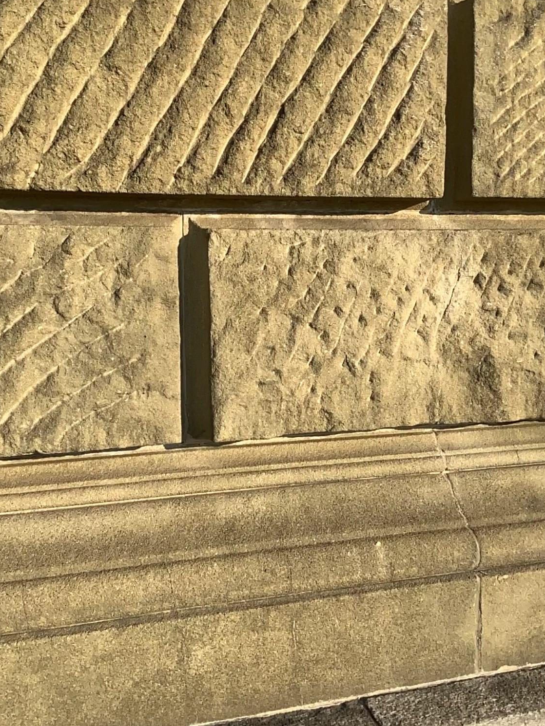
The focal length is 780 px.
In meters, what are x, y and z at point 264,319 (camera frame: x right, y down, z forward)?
(-0.02, -0.09, 1.60)

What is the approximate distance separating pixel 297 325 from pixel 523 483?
67cm

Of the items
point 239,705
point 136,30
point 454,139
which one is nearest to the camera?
point 136,30

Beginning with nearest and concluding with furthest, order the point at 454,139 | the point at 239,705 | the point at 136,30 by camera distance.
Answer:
the point at 136,30 < the point at 239,705 < the point at 454,139

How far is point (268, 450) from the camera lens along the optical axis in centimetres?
172

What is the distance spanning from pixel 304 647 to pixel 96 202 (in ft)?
3.20

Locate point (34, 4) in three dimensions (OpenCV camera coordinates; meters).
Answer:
(-0.44, -0.66, 1.40)

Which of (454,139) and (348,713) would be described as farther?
(454,139)

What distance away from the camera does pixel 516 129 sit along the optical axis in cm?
171

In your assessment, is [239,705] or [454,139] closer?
[239,705]

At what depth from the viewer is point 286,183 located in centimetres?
157

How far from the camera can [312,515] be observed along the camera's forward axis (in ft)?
5.51

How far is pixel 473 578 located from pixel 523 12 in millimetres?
1256

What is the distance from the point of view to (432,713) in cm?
160

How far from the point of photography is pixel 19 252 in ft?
4.76

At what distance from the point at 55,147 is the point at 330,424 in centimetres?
79

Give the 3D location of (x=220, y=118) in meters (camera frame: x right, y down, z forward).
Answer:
(-0.10, -0.49, 1.51)

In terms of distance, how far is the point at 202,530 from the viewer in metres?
1.60

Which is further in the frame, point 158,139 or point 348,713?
point 348,713

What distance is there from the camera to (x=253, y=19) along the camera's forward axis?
1.52m

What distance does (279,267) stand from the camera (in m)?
1.60

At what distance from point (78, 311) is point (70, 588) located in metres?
0.52

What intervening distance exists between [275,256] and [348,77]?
0.40m
